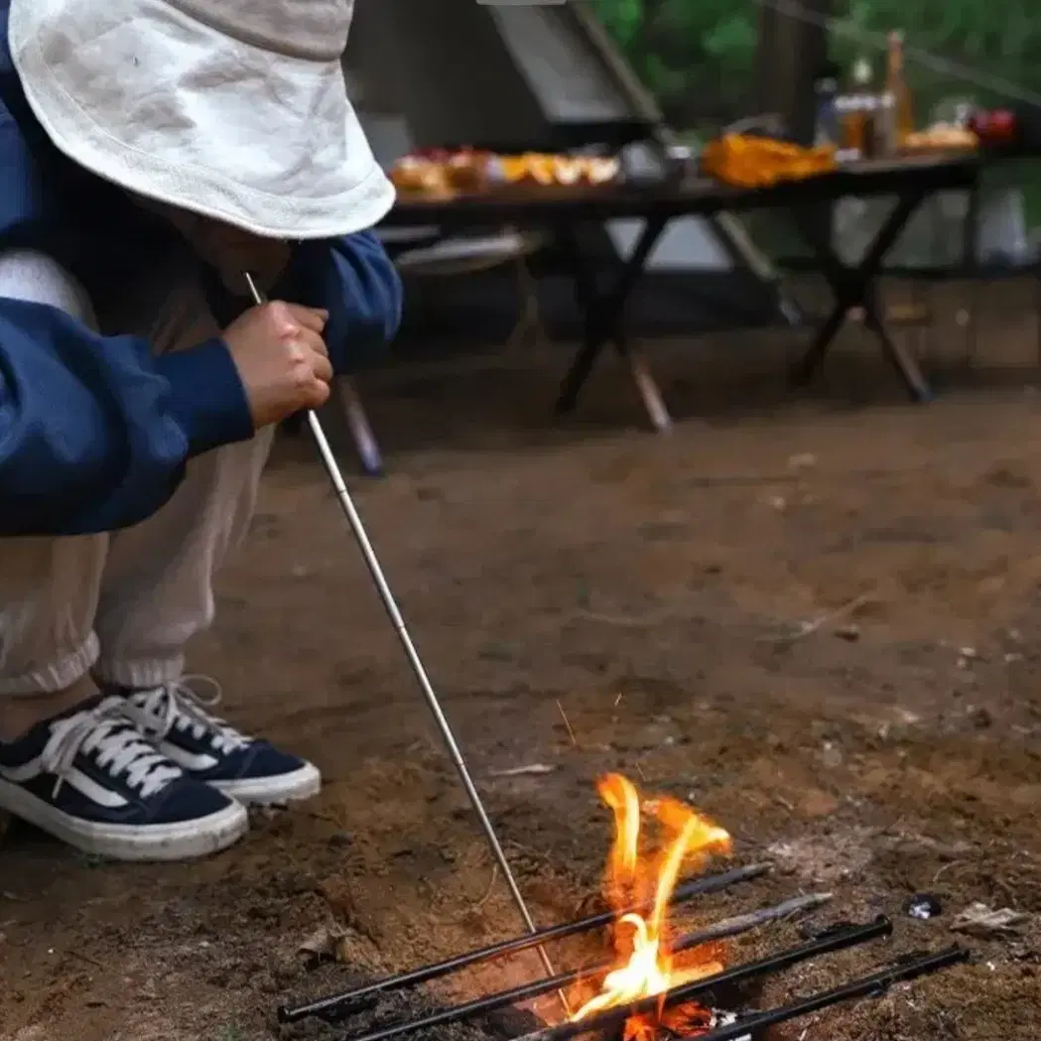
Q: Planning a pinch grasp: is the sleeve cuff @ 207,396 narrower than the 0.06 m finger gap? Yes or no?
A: no
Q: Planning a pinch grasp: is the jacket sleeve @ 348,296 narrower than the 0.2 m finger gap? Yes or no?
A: yes
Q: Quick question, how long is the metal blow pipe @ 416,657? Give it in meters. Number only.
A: 0.69
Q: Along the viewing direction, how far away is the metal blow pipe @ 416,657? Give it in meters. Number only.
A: 1.86
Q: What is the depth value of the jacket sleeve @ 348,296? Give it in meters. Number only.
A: 2.02
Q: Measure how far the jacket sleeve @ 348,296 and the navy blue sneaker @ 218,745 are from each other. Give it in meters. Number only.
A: 0.47
